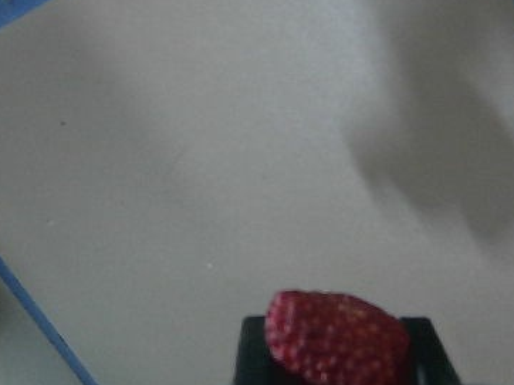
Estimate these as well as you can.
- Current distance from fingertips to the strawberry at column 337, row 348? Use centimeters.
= 3.4
